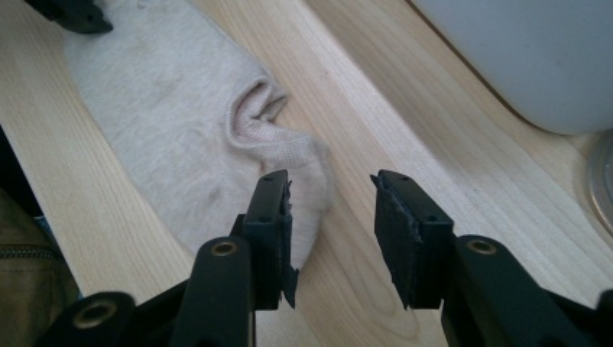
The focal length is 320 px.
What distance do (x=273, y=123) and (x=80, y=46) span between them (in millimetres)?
122

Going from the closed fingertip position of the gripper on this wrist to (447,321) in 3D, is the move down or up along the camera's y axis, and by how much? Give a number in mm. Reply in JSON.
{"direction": "down", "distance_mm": 25}

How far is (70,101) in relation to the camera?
170 millimetres

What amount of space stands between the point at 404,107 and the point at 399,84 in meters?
0.013

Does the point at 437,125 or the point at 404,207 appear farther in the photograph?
the point at 437,125

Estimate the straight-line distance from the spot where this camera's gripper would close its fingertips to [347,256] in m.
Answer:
0.047

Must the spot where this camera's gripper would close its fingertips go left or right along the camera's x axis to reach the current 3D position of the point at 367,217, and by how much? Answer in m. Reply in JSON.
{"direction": "right", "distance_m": 0.020}

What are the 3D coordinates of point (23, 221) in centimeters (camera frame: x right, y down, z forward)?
(-19.9, 3.4, 22.0)

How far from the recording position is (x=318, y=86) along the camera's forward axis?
164 mm

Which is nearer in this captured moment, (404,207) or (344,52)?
(404,207)

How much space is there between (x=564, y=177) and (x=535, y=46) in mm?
68

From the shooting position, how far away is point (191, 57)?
0.172m

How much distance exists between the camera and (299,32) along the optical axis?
0.172 metres

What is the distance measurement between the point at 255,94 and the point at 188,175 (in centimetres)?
5.3

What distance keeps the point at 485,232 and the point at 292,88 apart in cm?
11.6

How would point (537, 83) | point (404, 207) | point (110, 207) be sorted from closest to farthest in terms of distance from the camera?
point (404, 207), point (537, 83), point (110, 207)

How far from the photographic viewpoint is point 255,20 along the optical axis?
0.175m

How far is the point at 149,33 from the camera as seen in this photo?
17.4 centimetres

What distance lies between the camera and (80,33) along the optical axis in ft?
0.586

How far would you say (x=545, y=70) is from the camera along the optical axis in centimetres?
12.1

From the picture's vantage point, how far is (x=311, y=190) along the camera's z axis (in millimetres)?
150

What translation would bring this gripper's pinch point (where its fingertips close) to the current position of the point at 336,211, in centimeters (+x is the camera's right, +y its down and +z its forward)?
(0.6, 1.2, 3.7)

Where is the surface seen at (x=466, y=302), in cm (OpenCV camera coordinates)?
(3.0, 2.5, 5.9)

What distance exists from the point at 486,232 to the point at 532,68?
72 mm

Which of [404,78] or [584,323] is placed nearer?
[584,323]

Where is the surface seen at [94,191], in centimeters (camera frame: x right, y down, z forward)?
(-10.7, 0.9, 15.9)

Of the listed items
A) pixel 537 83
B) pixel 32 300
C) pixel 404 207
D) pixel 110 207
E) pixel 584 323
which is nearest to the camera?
pixel 584 323
